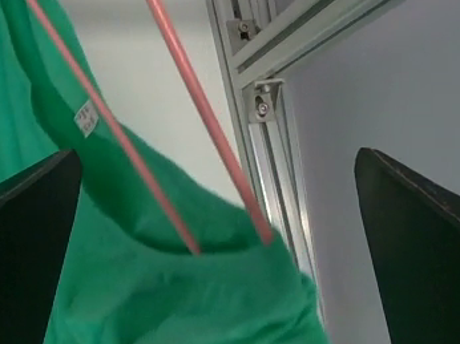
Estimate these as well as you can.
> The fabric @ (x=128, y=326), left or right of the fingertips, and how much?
Left by 0.062 metres.
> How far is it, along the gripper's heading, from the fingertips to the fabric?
Approx. 0.025 metres.
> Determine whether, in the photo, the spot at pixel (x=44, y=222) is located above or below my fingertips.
Below.
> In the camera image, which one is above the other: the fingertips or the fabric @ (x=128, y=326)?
The fingertips.
